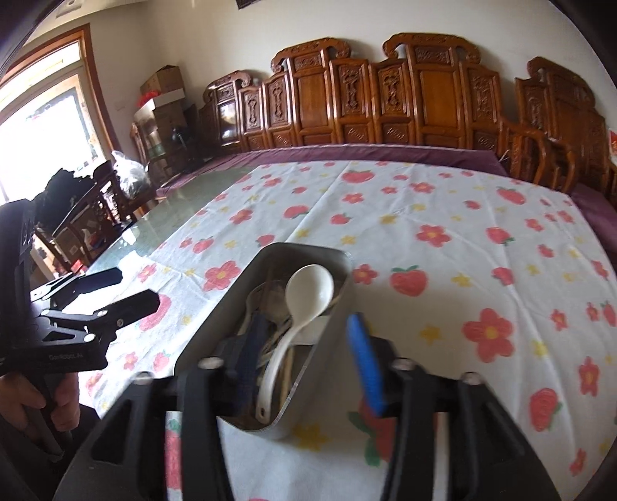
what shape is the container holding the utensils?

It's a long rectangle with rounded corners.

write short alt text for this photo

Gripper view of a utensil container on a strawberry-print tablecloth in a room with carved wooden benches.

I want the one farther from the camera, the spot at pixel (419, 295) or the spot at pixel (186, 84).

the spot at pixel (186, 84)

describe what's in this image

A grey container of spoons and other utensils sits on a white tablecloth printed with strawberries and flowers, with carved wooden seating behind it, black gripper parts in the foreground and a hand holding a black device at the left.

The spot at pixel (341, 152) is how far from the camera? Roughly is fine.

106 cm

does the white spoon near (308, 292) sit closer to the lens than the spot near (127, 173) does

yes

